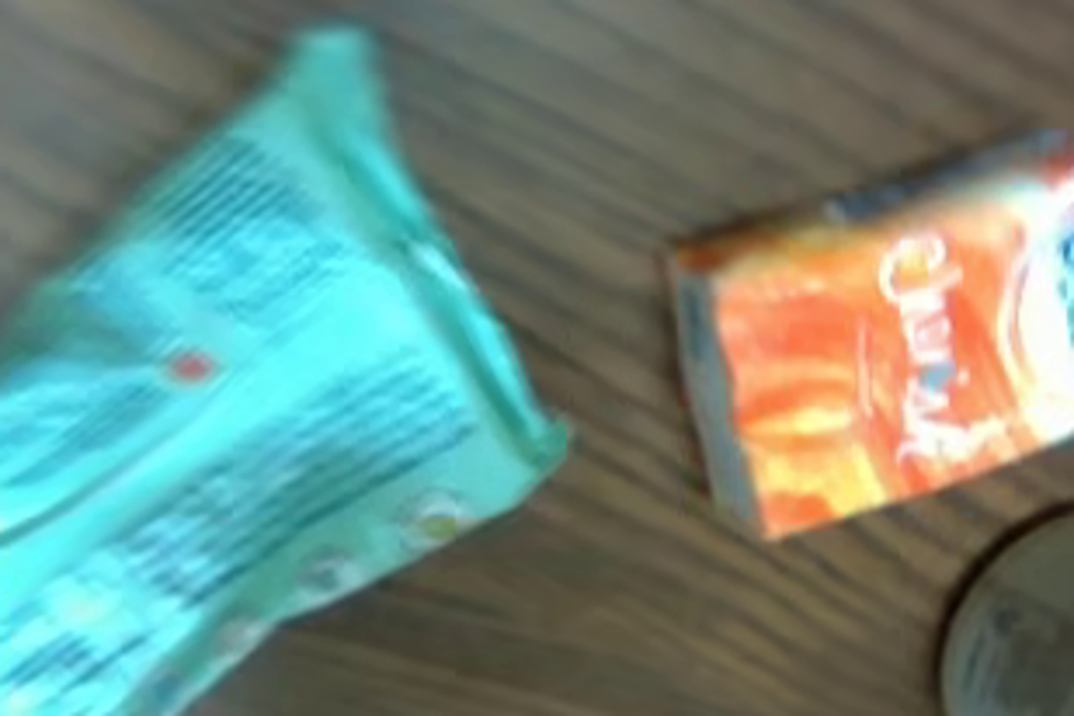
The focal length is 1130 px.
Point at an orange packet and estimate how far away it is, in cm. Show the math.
Location: (915, 314)
Edge pixels: (873, 188), (960, 477)
Span in pixels = √((960 − 873)² + (477 − 188)²) = 302 px
Actual span ≈ 5.3 cm
Distance = focal length × actual span ÷ span in pixels = 1130 × 5.3 ÷ 302 = 19.8 cm
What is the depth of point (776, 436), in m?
0.192
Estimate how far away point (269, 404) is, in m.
0.175
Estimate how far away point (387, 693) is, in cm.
22.4
